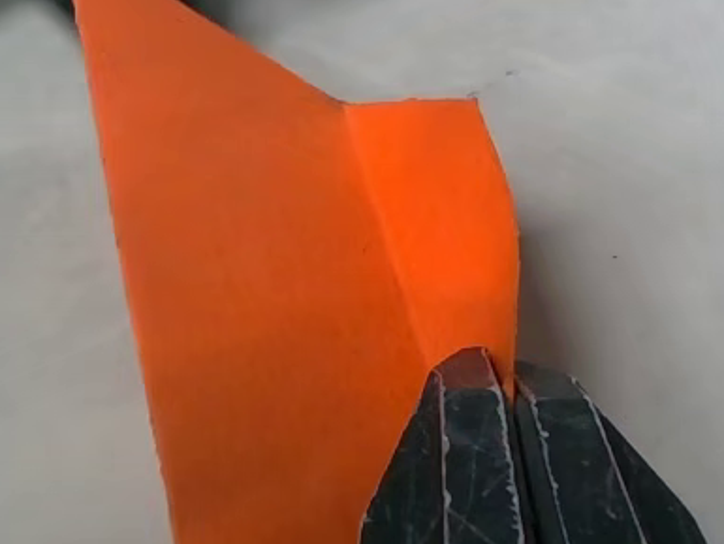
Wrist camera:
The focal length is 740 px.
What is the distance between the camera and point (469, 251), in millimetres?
approx. 111 millimetres
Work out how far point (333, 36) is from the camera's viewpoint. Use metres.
approx. 0.175 metres
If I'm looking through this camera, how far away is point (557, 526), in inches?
approx. 2.4 inches
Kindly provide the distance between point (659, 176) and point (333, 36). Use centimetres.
approx. 8.2 centimetres
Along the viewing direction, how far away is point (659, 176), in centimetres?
approx. 14.3 centimetres
